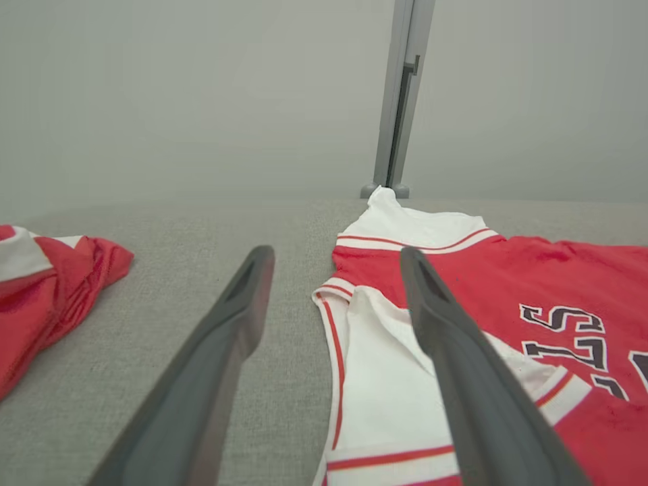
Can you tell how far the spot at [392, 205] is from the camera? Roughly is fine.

0.38 m

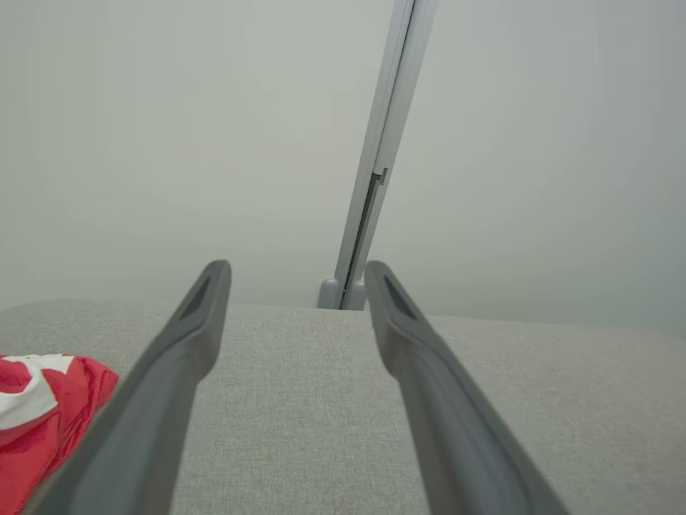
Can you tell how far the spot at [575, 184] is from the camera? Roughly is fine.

0.78 m

